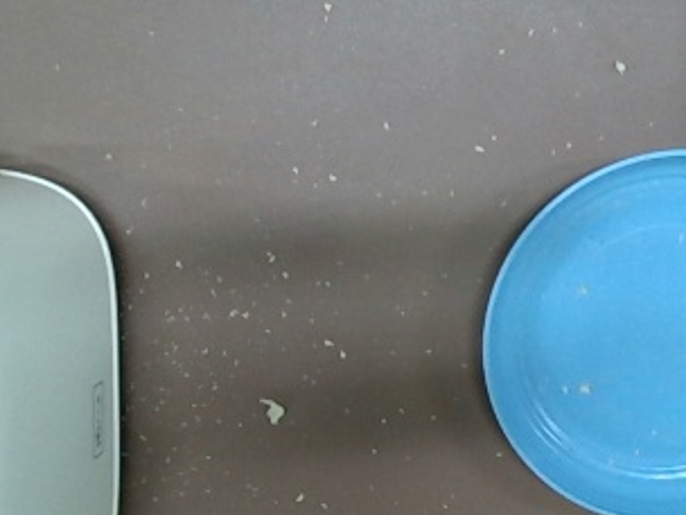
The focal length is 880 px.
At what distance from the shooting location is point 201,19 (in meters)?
0.44

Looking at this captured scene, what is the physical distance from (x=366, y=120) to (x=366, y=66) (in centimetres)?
2.7

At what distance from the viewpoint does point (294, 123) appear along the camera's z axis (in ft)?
1.47

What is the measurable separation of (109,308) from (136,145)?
8.3 centimetres

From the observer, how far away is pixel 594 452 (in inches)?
18.06

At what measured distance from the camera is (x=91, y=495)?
438mm

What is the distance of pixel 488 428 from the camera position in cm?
46.9

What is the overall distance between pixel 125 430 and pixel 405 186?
0.658 feet

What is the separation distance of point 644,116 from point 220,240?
226 millimetres

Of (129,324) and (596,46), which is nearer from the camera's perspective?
(596,46)

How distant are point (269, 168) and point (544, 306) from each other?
0.16 meters

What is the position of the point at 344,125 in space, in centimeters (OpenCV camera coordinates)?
(0.1, -6.7, 44.6)

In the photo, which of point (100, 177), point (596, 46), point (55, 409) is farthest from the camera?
point (100, 177)

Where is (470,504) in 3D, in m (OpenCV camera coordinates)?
(0.071, 0.137, 0.478)

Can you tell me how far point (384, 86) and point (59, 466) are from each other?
234 millimetres

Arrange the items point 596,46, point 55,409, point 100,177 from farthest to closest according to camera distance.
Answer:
point 100,177, point 596,46, point 55,409

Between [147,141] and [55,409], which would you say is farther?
[147,141]

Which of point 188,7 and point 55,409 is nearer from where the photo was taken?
point 55,409

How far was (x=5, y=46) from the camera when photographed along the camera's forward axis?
1.478ft

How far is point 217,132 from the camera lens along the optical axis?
45.1cm

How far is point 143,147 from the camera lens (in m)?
0.46

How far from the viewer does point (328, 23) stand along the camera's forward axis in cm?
43.7

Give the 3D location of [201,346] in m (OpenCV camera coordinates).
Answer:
(-0.074, 0.047, 0.472)
